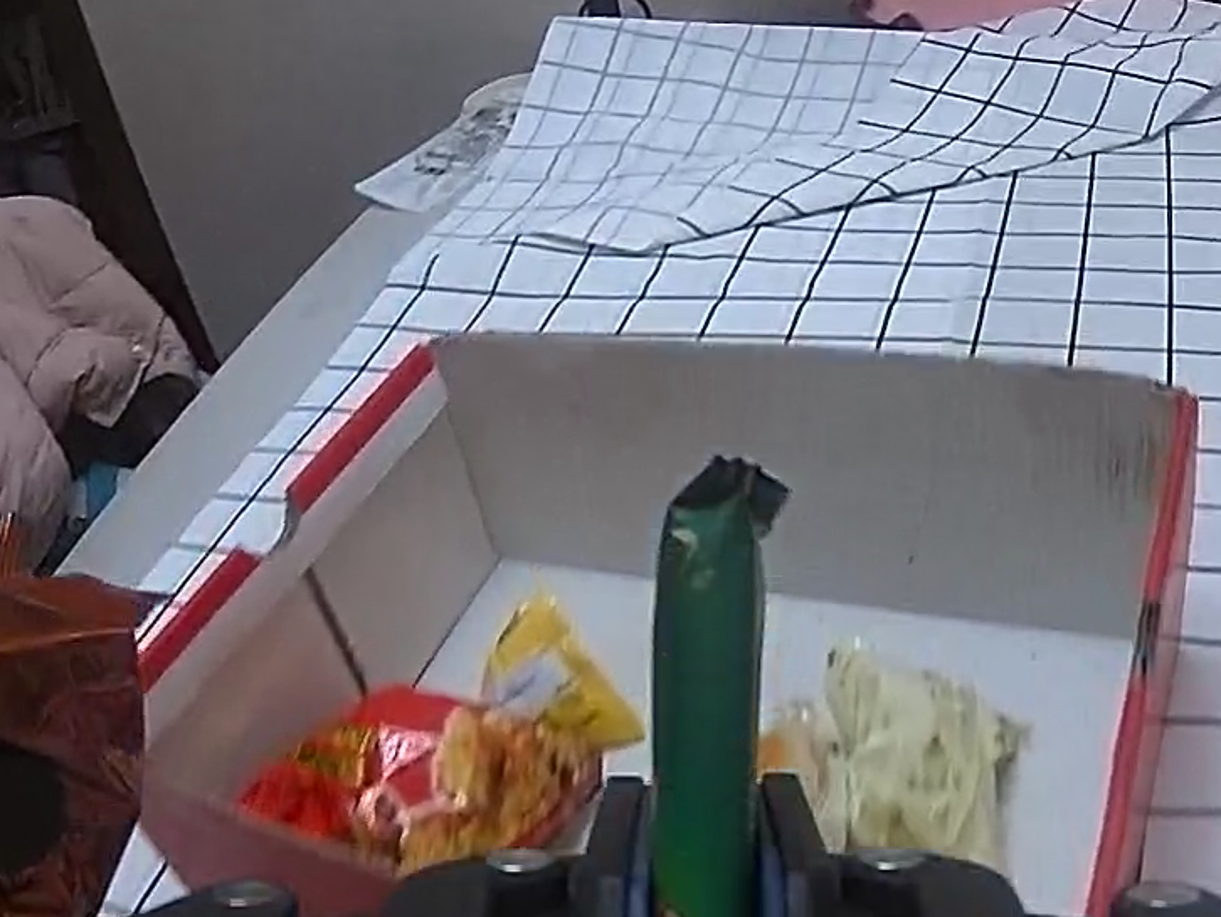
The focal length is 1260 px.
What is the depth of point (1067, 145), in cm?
74.1
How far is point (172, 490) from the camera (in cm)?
62.2
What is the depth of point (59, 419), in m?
1.05
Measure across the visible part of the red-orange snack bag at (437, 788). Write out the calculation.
Real span ≈ 8.5 cm
Endpoints: (297, 744), (561, 827)
Span in pixels = √((561 − 297)² + (827 − 744)²) = 277 px
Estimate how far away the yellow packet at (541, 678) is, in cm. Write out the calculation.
Real span ≈ 5.2 cm
Endpoints: (504, 626), (593, 751)
Span in pixels = √((593 − 504)² + (751 − 626)²) = 153 px
Depth = focal length × real span ÷ span in pixels = 1260 × 5.2 ÷ 153 = 42.8 cm
